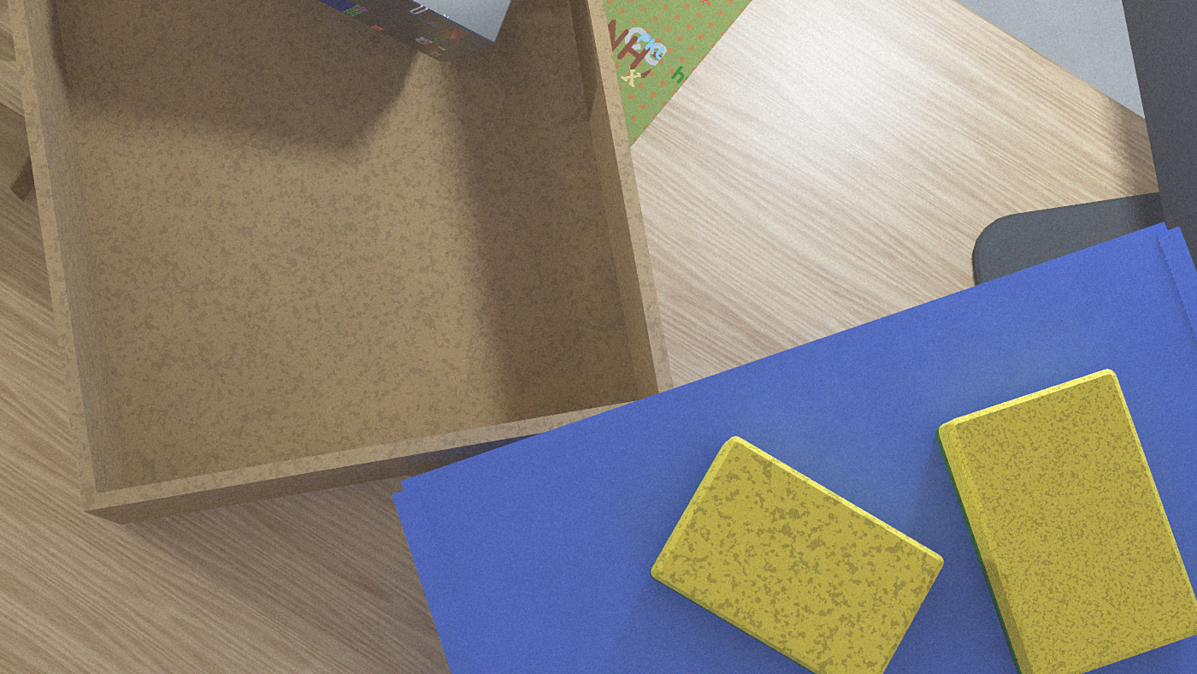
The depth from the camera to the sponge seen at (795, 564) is seventy-eight centimetres.
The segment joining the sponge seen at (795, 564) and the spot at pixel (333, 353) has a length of fifty-two centimetres.
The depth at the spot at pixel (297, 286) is one hundred twenty-five centimetres.
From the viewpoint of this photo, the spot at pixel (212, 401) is one hundred twenty-four centimetres away.
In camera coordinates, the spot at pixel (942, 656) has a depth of eighty-one centimetres.
